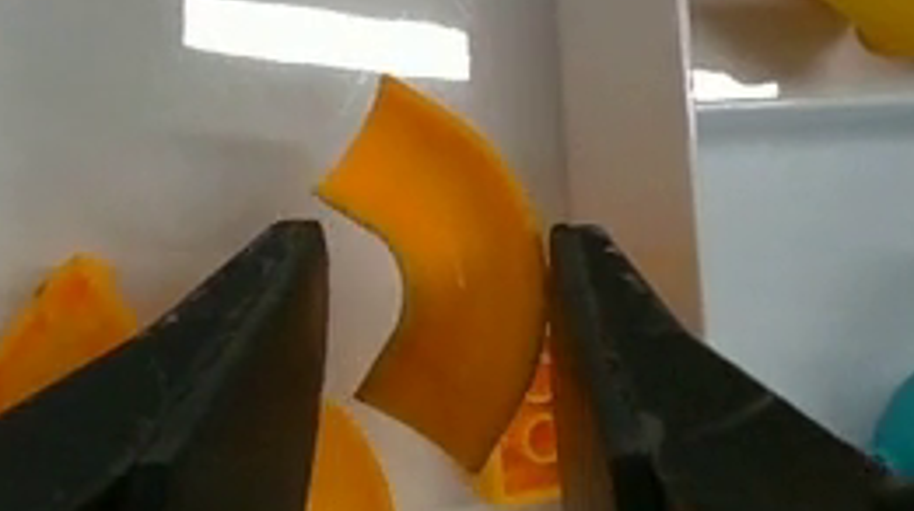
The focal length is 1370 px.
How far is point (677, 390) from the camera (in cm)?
9.6
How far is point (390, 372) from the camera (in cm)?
15.2
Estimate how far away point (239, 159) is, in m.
0.18
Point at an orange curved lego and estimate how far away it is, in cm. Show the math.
Location: (418, 180)
Opposite edges: (402, 85), (479, 462)
Apparent size = √((479 − 402)² + (462 − 85)²) = 385 px
Actual size ≈ 4.3 cm
Distance = focal length × actual size / apparent size = 1370 × 4.3 / 385 = 15.3 cm
